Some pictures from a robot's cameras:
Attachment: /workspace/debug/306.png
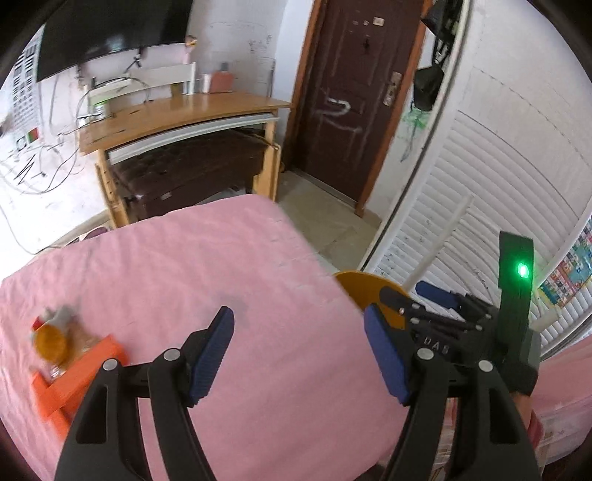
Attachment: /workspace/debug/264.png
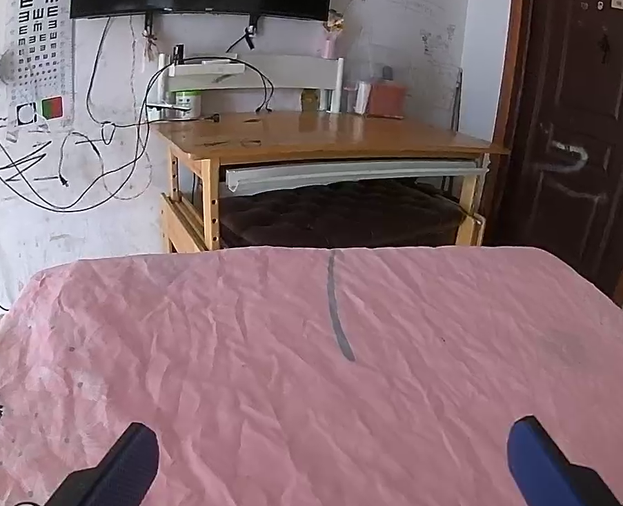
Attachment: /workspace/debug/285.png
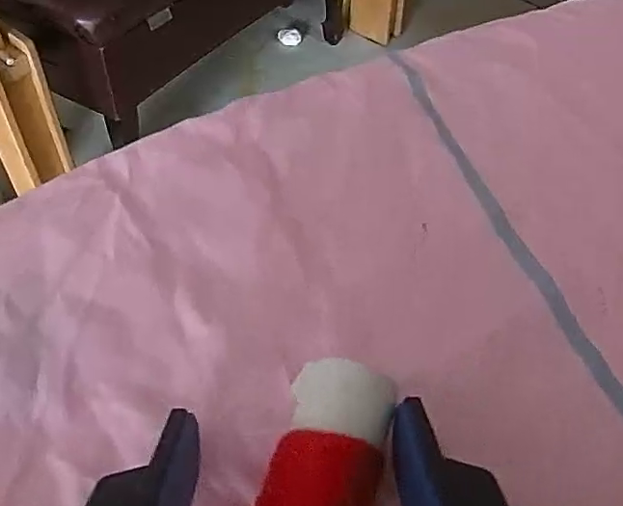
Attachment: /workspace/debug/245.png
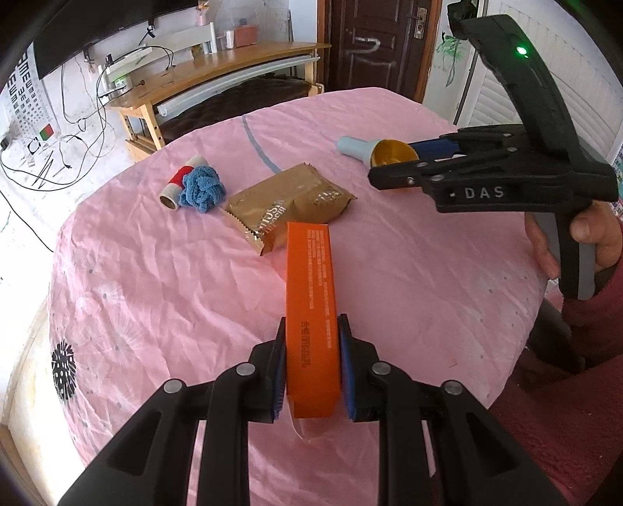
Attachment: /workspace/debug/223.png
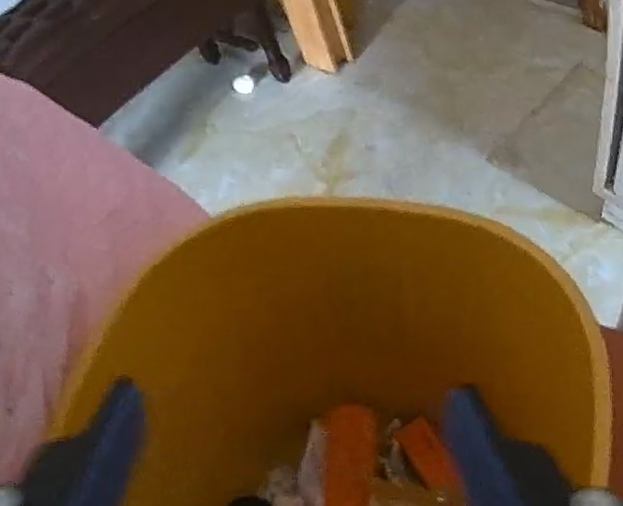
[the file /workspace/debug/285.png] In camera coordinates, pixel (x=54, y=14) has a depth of 76 cm.
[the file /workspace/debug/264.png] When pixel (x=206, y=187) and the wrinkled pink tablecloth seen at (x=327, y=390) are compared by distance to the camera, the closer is the wrinkled pink tablecloth seen at (x=327, y=390).
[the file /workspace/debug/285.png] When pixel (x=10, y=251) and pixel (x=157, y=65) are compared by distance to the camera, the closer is pixel (x=10, y=251).
